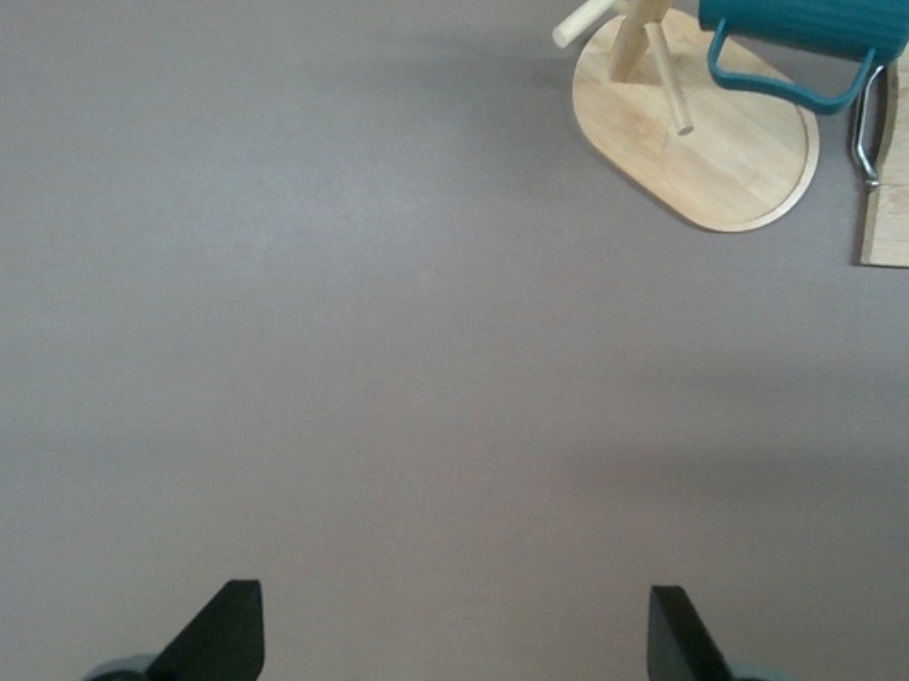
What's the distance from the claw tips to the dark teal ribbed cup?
about 31 cm
